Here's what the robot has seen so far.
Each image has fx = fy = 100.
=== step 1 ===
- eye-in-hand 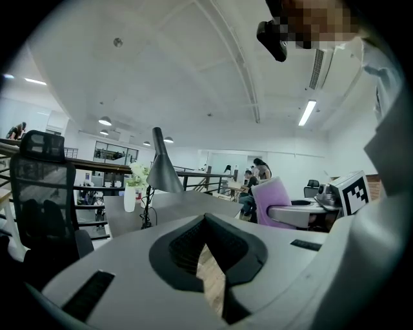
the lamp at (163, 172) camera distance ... 0.33 metres.
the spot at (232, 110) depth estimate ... 3.42 metres.
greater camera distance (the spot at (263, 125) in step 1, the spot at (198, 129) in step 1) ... The spot at (198, 129) in step 1.
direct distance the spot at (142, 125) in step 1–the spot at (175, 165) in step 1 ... 2.88 metres.
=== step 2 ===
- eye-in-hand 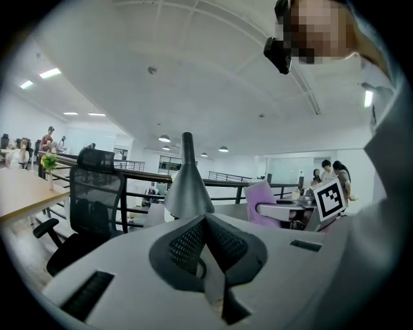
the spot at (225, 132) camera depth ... 4.50 metres.
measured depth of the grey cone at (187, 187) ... 0.24 metres.
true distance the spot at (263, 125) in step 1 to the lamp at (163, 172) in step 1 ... 4.45 metres.
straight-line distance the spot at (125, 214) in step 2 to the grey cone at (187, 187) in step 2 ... 1.02 metres.
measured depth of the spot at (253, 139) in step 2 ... 4.52 metres.
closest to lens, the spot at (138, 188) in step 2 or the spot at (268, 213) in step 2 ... The spot at (268, 213) in step 2.
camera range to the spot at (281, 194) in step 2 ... 1.82 metres.
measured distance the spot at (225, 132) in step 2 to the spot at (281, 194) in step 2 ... 3.57 metres.
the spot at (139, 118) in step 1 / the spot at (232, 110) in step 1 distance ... 4.23 metres.
